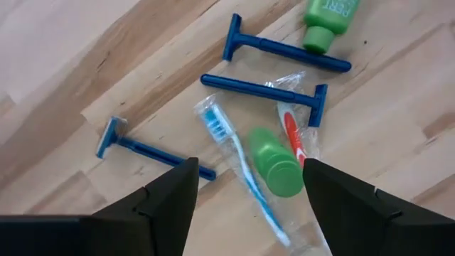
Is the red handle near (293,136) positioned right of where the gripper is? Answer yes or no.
Yes

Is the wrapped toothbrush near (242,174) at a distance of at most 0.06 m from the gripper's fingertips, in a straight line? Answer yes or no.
No

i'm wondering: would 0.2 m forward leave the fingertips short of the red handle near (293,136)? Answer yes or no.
No

